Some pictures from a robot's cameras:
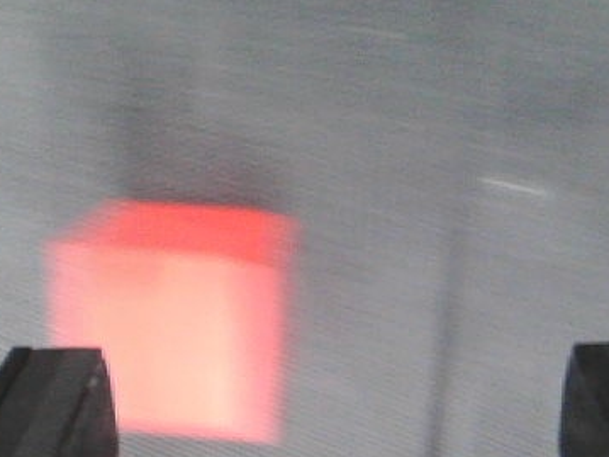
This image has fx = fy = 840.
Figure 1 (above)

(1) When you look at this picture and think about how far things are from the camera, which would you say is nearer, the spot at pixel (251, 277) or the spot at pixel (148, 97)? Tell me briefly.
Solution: Going with the spot at pixel (251, 277).
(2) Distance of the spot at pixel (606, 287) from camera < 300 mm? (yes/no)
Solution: Yes
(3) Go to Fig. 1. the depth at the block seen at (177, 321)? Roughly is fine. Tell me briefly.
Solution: Looks like 146 mm.
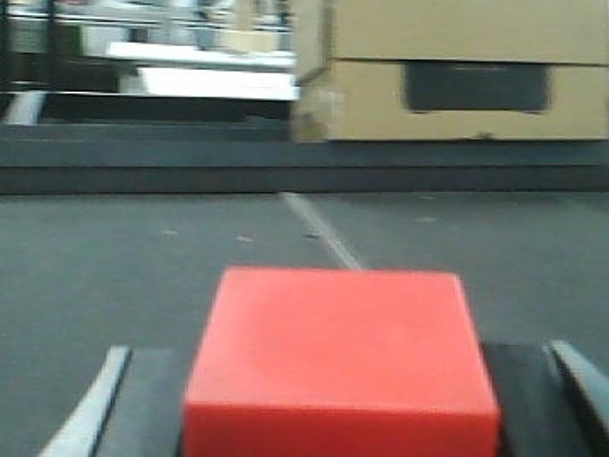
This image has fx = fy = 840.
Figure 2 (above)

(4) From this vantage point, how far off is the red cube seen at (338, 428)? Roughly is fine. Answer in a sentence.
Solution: That's 89 mm.
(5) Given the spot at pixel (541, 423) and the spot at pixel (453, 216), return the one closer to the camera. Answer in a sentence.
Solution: The closer one is the spot at pixel (541, 423).
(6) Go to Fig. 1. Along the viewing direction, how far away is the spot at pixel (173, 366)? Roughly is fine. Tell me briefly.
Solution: Close to 149 mm.
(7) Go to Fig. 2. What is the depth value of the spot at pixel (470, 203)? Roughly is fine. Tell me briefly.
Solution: 1212 mm from the camera.
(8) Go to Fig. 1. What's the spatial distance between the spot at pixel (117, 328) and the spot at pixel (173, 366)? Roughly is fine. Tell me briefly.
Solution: roughly 12 mm
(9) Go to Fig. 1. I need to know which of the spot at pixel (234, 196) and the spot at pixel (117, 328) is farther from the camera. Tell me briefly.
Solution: Probably the spot at pixel (234, 196).
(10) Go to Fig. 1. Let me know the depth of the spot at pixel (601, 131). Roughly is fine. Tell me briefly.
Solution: About 162 mm from the camera.
